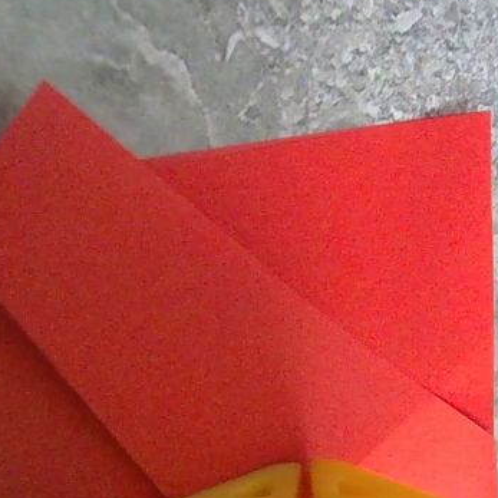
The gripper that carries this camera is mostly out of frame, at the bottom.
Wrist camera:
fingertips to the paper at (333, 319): 31 mm
